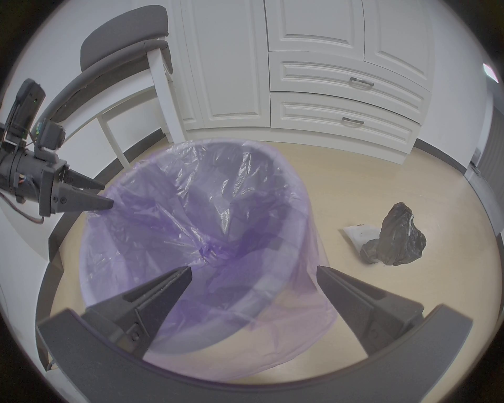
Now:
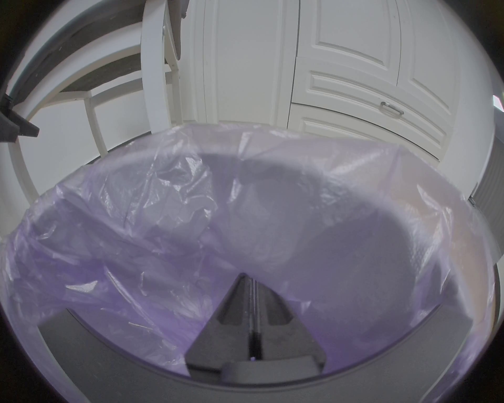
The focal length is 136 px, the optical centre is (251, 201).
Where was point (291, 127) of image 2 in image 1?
[274, 112]
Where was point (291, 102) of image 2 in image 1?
[270, 91]
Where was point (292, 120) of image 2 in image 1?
[273, 106]
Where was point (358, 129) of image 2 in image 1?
[332, 105]
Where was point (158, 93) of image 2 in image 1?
[172, 114]
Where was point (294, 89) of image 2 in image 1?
[270, 80]
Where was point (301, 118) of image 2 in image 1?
[281, 103]
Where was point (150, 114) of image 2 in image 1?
[169, 126]
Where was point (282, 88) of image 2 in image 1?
[261, 81]
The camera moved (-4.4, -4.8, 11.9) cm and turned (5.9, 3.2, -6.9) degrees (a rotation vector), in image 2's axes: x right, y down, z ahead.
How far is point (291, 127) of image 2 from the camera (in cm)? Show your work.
Same point in image 1: (274, 112)
Lens distortion: too large to triangulate
Depth by eye: about 51.8 cm
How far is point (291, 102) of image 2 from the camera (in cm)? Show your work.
Same point in image 1: (270, 91)
Lens distortion: too large to triangulate
Depth by eye: about 45.3 cm
